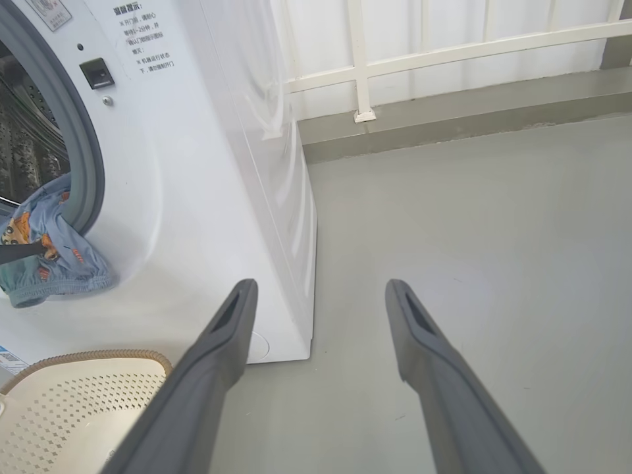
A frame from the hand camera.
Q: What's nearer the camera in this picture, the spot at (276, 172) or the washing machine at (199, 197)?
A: the washing machine at (199, 197)
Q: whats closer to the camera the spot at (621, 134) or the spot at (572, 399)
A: the spot at (572, 399)
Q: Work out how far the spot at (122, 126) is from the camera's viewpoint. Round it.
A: 27 cm
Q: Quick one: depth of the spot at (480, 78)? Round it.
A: 103 cm
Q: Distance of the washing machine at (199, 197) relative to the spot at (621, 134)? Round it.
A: 107 cm
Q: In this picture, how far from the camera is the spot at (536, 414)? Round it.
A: 38 cm
